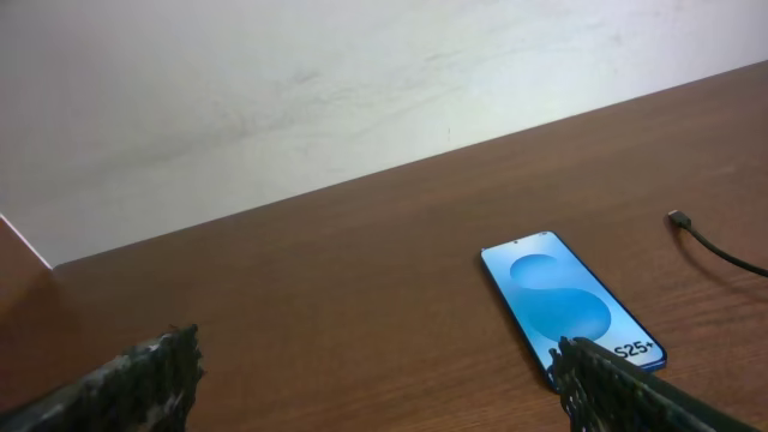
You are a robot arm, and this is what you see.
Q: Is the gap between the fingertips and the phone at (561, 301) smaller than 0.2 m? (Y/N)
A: N
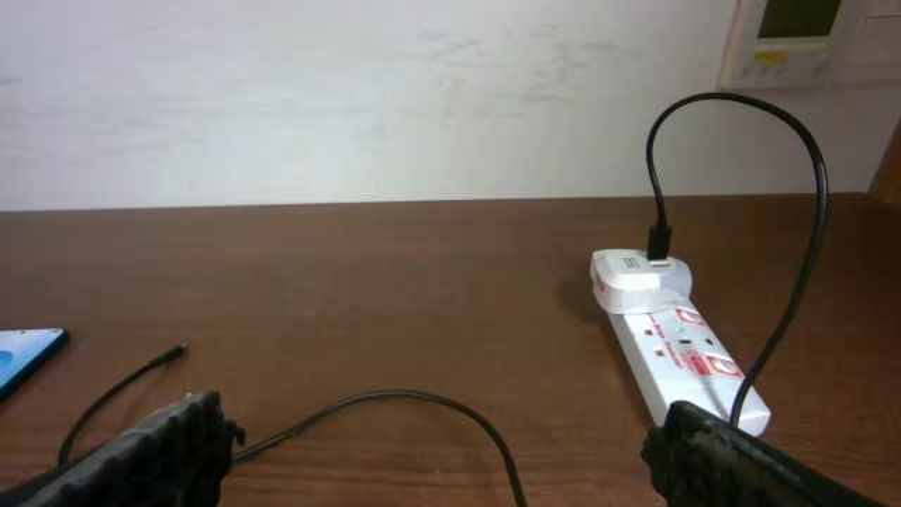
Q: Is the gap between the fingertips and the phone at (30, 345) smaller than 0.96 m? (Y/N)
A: Y
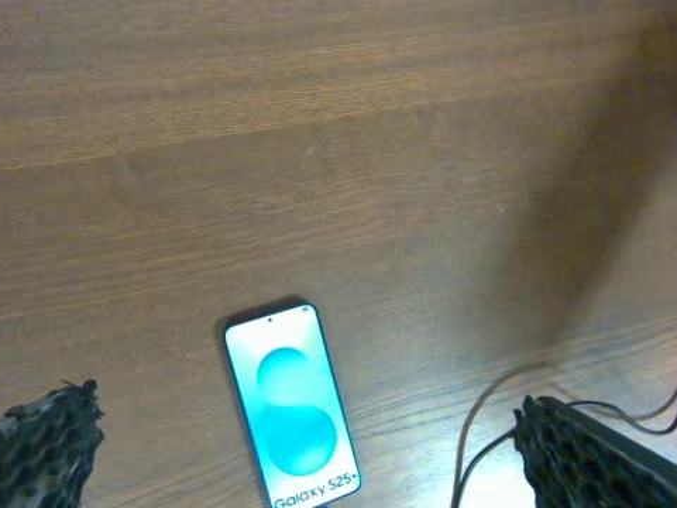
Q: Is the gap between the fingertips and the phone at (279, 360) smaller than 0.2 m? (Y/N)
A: N
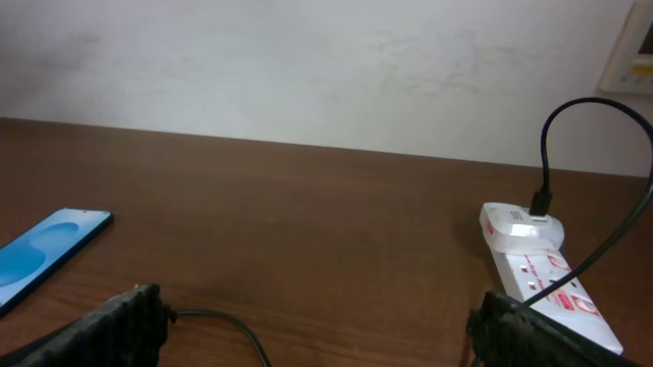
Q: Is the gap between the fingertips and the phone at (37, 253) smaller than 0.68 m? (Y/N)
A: Y
